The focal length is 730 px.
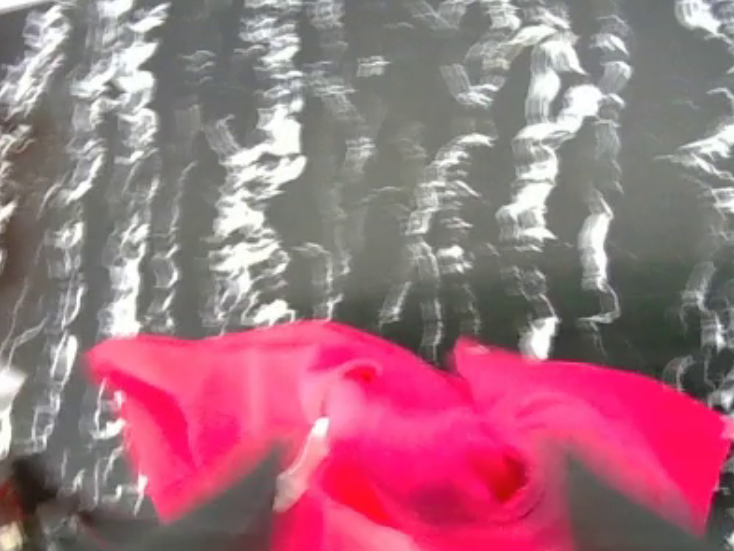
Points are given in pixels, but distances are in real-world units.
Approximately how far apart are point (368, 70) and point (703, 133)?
242mm

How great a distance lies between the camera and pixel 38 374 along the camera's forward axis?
0.594m

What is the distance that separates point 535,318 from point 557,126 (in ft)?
0.428

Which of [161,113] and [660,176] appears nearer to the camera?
[660,176]

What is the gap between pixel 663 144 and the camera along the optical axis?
45.0 cm

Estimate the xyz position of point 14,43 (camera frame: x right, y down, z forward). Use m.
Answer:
(-0.325, -0.212, 0.725)

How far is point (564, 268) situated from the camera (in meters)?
0.451

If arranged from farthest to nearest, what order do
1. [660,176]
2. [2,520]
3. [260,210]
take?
[260,210], [660,176], [2,520]

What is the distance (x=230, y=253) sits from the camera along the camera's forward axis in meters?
0.555

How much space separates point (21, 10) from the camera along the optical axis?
73.6 cm

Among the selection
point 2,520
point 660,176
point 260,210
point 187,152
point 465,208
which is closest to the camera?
point 2,520

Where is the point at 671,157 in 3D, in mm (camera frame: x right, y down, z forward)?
(188, -73, 446)

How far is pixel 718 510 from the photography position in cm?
37.3

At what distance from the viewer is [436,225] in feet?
1.626

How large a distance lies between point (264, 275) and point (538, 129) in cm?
21.7

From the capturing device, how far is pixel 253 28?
0.614m

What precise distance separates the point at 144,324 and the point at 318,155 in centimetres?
18.2

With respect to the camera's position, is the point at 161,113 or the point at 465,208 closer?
the point at 465,208

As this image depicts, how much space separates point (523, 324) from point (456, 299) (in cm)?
4.8

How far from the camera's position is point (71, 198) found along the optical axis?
636 millimetres

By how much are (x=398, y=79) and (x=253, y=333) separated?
0.210m

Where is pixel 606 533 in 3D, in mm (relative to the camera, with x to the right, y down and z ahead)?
(38, 41, 112)

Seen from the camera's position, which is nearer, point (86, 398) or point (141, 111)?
point (86, 398)
